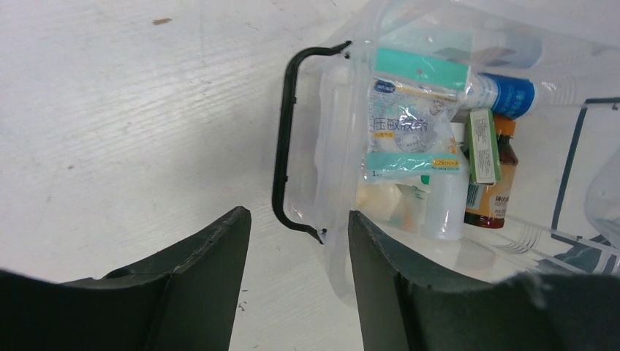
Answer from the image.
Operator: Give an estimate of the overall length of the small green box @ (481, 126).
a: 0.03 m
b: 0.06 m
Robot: b
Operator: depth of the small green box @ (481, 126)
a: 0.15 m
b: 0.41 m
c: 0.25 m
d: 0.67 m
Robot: c
